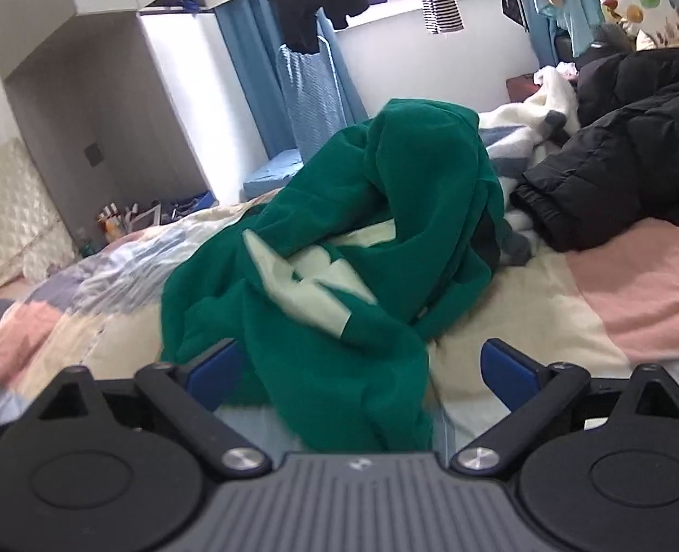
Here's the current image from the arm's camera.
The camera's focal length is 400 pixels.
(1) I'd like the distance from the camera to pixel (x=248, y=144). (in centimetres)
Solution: It's roughly 198.7 centimetres from the lens.
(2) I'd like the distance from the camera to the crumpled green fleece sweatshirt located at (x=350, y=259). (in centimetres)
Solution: It's roughly 41.8 centimetres from the lens.
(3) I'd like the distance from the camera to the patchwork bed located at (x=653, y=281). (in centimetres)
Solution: It's roughly 32.3 centimetres from the lens.
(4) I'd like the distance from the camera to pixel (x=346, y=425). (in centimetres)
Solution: It's roughly 28.1 centimetres from the lens.
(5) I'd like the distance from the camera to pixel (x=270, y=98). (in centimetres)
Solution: It's roughly 205.7 centimetres from the lens.
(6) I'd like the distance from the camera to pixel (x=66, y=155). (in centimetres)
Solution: It's roughly 129.9 centimetres from the lens.
